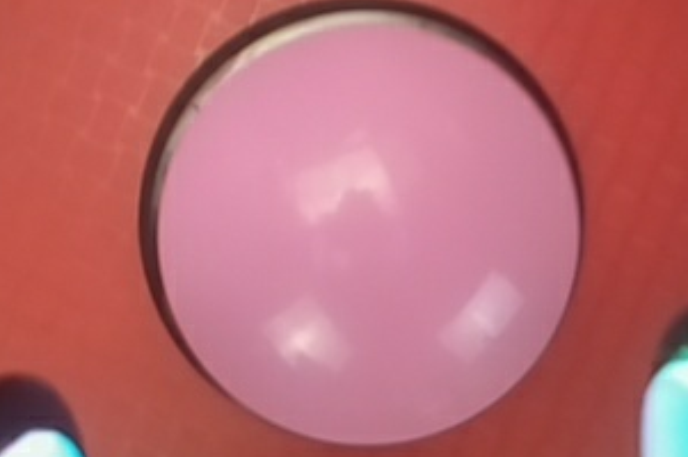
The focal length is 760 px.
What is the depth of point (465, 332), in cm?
12.5
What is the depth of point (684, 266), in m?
0.16
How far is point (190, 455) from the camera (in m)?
0.16
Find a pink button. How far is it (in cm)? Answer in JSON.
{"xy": [364, 227], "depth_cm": 12.4}
